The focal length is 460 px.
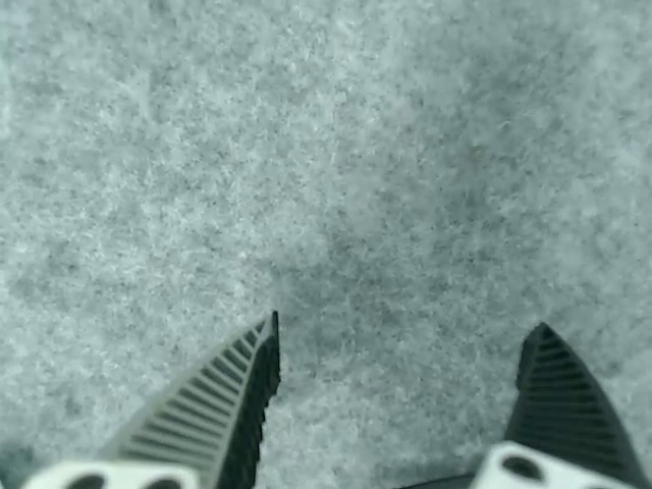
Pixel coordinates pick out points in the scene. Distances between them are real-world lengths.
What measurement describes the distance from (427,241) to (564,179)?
0.052m

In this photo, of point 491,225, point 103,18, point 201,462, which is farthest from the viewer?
point 491,225

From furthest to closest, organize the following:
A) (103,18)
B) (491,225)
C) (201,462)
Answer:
(491,225), (103,18), (201,462)

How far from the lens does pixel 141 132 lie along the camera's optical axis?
134 millimetres

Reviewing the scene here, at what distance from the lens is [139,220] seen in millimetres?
136

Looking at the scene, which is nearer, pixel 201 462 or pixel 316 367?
pixel 201 462

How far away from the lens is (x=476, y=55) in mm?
145

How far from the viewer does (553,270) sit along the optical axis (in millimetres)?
156

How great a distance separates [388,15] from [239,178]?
0.067 metres

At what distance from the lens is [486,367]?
15.6 cm

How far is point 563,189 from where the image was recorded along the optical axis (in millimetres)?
154

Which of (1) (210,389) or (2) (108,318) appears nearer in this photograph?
(1) (210,389)

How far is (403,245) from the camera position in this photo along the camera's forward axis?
0.484 ft

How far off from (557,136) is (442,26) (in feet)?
0.170

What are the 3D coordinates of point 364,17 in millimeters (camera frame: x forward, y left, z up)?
(140, -12, 69)

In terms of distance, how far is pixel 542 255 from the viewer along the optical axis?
155 mm

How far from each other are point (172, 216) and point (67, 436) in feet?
0.241

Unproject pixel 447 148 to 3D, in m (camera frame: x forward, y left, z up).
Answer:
(0.147, -0.039, 0.031)

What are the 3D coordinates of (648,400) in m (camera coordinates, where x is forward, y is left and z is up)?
(0.166, -0.117, -0.056)

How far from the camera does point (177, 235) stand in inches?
5.42

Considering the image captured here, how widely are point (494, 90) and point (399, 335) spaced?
84 millimetres

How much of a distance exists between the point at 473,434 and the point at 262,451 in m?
0.071

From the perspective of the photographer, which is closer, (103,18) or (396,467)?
(103,18)
